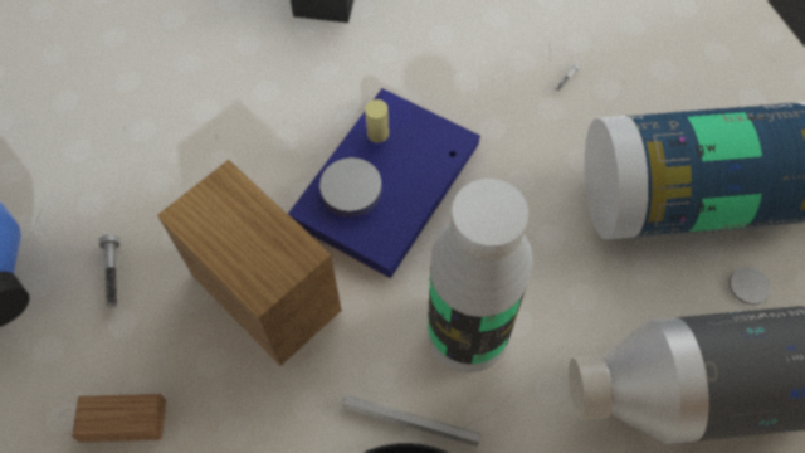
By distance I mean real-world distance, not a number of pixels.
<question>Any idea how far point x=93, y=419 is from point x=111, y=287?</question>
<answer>roughly 75 millimeters</answer>
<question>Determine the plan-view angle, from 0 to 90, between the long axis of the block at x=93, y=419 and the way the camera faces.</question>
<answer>roughly 89 deg</answer>
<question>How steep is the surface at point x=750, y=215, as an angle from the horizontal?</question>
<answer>roughly 82 deg</answer>
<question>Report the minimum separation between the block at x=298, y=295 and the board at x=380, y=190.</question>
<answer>roughly 15 millimeters</answer>
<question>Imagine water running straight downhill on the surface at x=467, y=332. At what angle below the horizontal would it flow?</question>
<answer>roughly 90 deg</answer>
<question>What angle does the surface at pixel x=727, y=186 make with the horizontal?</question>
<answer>roughly 46 deg</answer>
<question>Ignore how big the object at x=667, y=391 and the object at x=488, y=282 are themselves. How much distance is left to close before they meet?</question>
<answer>roughly 32 millimeters</answer>
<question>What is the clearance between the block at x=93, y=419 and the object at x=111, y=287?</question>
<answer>roughly 52 millimeters</answer>
